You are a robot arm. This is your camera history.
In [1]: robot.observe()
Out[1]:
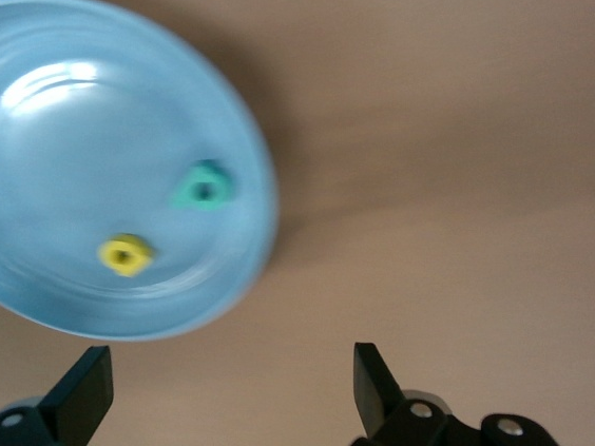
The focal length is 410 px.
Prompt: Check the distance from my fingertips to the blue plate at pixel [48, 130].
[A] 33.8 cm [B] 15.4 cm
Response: B

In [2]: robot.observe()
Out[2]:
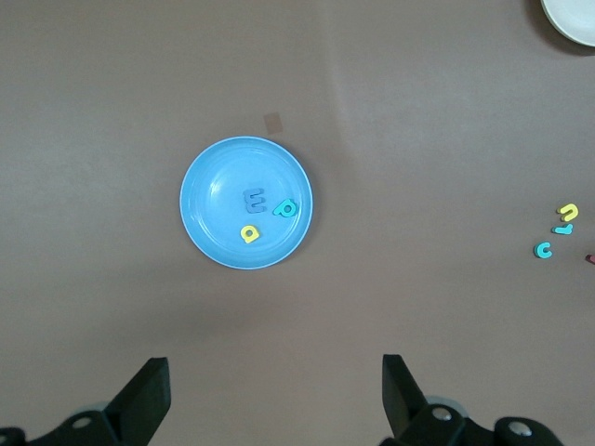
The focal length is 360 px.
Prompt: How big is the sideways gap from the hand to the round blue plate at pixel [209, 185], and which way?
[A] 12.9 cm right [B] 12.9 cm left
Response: B

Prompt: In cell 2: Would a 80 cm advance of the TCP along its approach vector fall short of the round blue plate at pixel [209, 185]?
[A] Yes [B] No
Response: B

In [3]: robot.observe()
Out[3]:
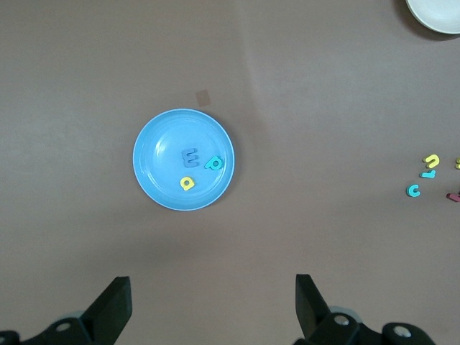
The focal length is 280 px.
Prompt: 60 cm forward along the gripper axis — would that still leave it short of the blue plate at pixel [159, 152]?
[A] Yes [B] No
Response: B

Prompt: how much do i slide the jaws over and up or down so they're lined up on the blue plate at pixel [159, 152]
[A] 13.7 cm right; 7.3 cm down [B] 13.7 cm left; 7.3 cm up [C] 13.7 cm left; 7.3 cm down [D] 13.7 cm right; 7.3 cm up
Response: B

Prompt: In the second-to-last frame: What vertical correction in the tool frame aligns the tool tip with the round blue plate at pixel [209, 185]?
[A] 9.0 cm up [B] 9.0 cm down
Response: A

